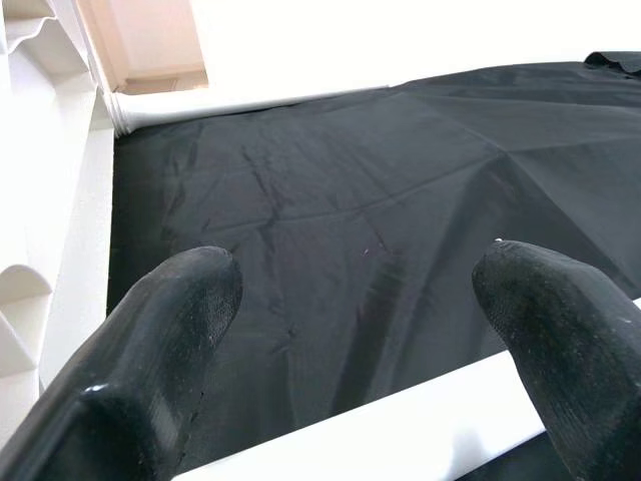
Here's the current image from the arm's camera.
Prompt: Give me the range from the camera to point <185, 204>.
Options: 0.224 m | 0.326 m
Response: 0.326 m

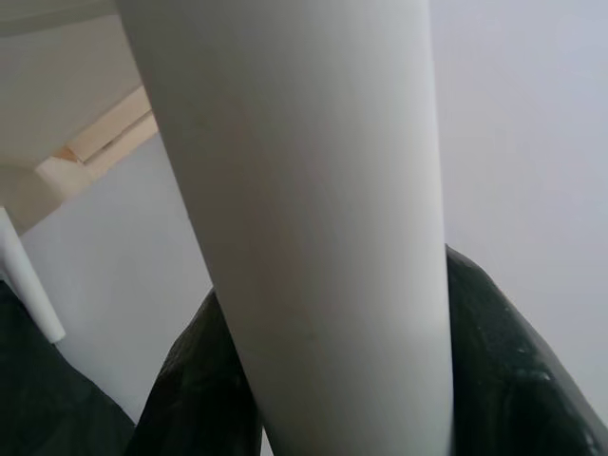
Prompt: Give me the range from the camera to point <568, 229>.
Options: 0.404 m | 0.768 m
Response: 0.404 m

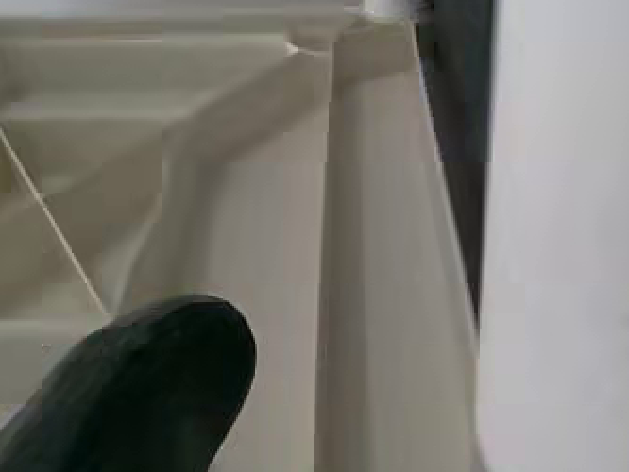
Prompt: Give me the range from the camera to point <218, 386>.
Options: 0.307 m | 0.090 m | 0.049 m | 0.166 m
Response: 0.090 m

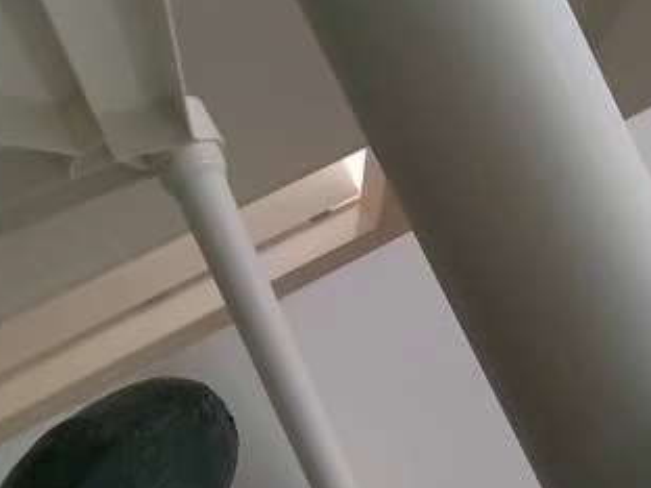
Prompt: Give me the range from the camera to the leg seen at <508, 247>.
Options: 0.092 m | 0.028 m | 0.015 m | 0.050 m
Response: 0.092 m

